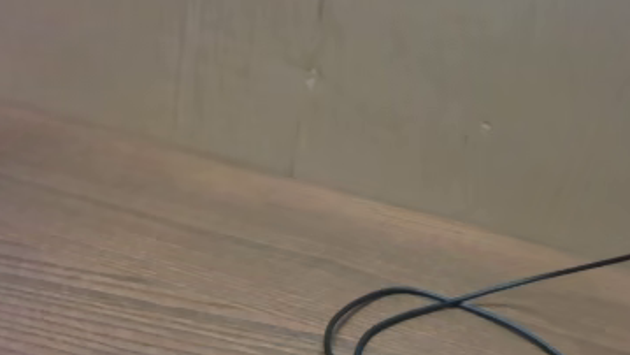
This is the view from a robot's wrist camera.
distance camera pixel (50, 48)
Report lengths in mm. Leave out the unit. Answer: 694
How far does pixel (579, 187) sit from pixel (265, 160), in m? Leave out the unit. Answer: 0.347
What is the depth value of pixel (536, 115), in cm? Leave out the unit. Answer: 57.1
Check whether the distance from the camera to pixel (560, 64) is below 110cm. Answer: yes
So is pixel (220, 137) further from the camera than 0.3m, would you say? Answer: yes
